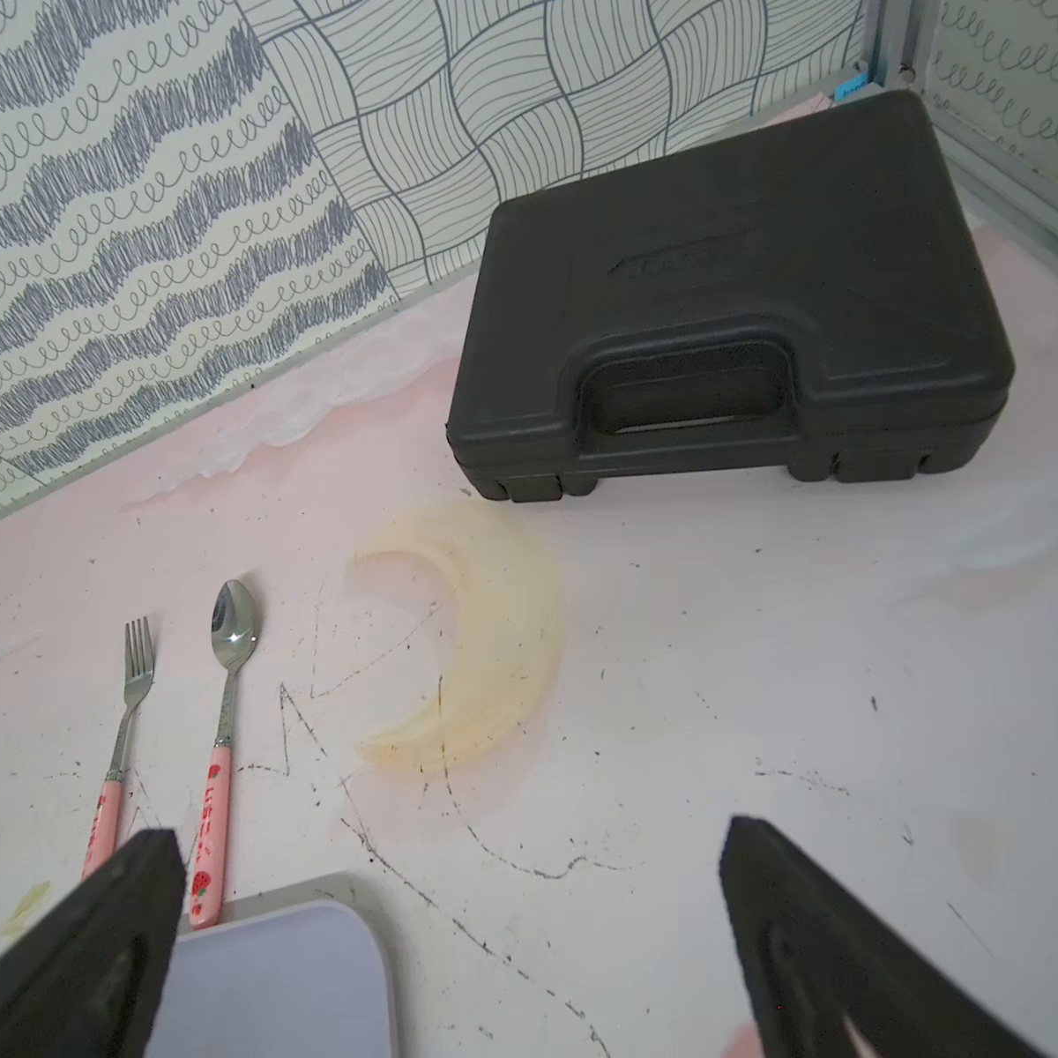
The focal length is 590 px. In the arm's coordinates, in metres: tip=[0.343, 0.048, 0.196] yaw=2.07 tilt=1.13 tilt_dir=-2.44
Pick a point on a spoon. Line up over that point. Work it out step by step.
Spoon: at (237, 611)
Spot straight below the gripper: (626, 932)
Offset right in the picture: about -0.214 m
Offset up in the picture: about 0.162 m
Picture right, in the arm's axes = (cos(yaw), sin(yaw)) = (cos(2.07), sin(2.07)) = (-0.479, 0.878)
Picture up, in the arm's axes = (-sin(yaw), cos(yaw)) = (-0.878, -0.479)
Move = offset right * picture right + offset up * picture up = -0.214 * (-0.479, 0.878) + 0.162 * (-0.878, -0.479) = (-0.040, -0.265) m
Target = tip + move = (0.343, 0.048) + (-0.040, -0.265) = (0.303, -0.217) m
Distance to move = sqrt((-0.040)^2 + (-0.265)^2) = 0.268 m
Lined up already (within 0.02 m)? 0.268 >= 0.02, so no
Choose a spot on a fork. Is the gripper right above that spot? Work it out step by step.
Fork: at (137, 641)
Spot straight below the gripper: (626, 932)
Offset right in the picture: about -0.311 m
Offset up in the picture: about 0.164 m
Picture right, in the arm's axes = (cos(yaw), sin(yaw)) = (cos(2.07), sin(2.07)) = (-0.479, 0.878)
Picture up, in the arm's axes = (-sin(yaw), cos(yaw)) = (-0.878, -0.479)
Move = offset right * picture right + offset up * picture up = -0.311 * (-0.479, 0.878) + 0.164 * (-0.878, -0.479) = (0.005, -0.352) m
Target = tip + move = (0.343, 0.048) + (0.005, -0.352) = (0.348, -0.304) m
Distance to move = sqrt(0.005^2 + (-0.352)^2) = 0.352 m
Lined up (within 0.02 m)? 0.352 >= 0.02, so no
